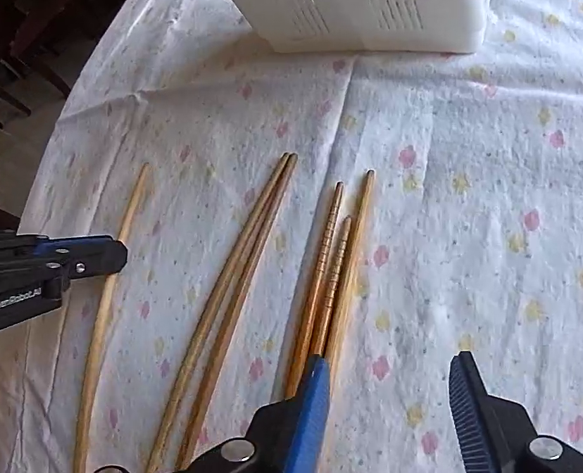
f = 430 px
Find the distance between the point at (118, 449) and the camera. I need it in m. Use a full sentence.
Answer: Relative to the camera, the point at (118, 449) sits at a depth of 0.225 m.
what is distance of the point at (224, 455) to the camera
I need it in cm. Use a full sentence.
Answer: Seen from the camera, the point at (224, 455) lies at a depth of 7.7 cm.
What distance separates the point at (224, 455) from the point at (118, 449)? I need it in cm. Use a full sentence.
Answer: In the real scene, the point at (224, 455) and the point at (118, 449) are separated by 19.5 cm, point to point.
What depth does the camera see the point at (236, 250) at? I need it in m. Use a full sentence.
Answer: The range from the camera to the point at (236, 250) is 0.221 m.
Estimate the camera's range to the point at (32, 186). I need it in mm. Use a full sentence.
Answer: In camera coordinates, the point at (32, 186) has a depth of 364 mm.
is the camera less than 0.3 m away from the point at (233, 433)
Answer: yes
